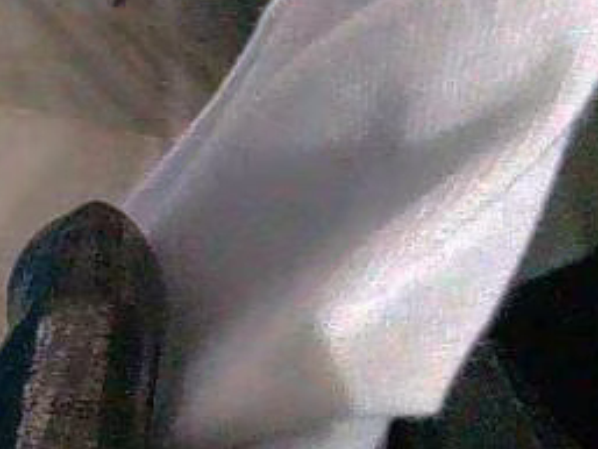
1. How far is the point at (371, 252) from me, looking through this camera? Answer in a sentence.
The camera is 6.6 centimeters from the point at (371, 252).
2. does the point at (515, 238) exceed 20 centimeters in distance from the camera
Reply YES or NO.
NO
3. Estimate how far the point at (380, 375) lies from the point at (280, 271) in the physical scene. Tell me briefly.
About 1.2 centimeters.
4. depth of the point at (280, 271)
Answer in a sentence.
I'd estimate 7.3 centimeters.
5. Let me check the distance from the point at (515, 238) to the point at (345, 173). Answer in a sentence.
I'd say 1.3 centimeters.
